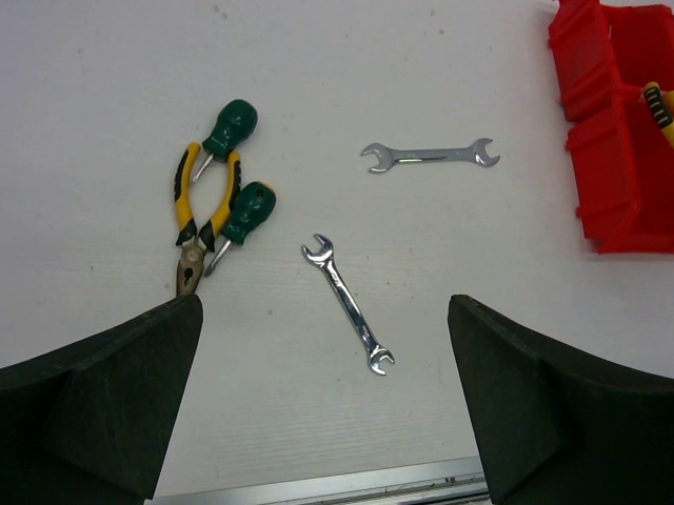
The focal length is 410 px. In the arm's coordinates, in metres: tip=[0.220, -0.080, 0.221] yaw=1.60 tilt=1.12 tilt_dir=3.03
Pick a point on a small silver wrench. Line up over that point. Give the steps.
Small silver wrench: at (348, 305)
Going straight down, the gripper lands at: (262, 331)
Offset right in the image ≈ 0.080 m
Offset up in the image ≈ 0.025 m
Image right, in the arm's axes = (cos(yaw), sin(yaw)) = (cos(1.60), sin(1.60)) = (-0.029, 1.000)
Image up, in the arm's axes = (-sin(yaw), cos(yaw)) = (-1.000, -0.029)
Move = offset right × image right + offset up × image up = 0.080 × (-0.029, 1.000) + 0.025 × (-1.000, -0.029) = (-0.027, 0.079) m
New position = tip + move = (0.220, -0.080) + (-0.027, 0.079) = (0.193, -0.001) m
Length of the move = √((-0.027)² + 0.079²) = 0.083 m
Lined up already (within 0.02 m)? 0.083 ≥ 0.02, so no
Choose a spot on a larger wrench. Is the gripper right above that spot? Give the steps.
Larger wrench: at (430, 156)
Going straight down, the gripper lands at: (262, 331)
Offset right in the image ≈ 0.177 m
Offset up in the image ≈ 0.193 m
Image right, in the arm's axes = (cos(yaw), sin(yaw)) = (cos(1.60), sin(1.60)) = (-0.029, 1.000)
Image up, in the arm's axes = (-sin(yaw), cos(yaw)) = (-1.000, -0.029)
Move = offset right × image right + offset up × image up = 0.177 × (-0.029, 1.000) + 0.193 × (-1.000, -0.029) = (-0.198, 0.171) m
New position = tip + move = (0.220, -0.080) + (-0.198, 0.171) = (0.022, 0.091) m
Length of the move = √((-0.198)² + 0.171²) = 0.262 m
Lined up (within 0.02 m)? 0.262 ≥ 0.02, so no
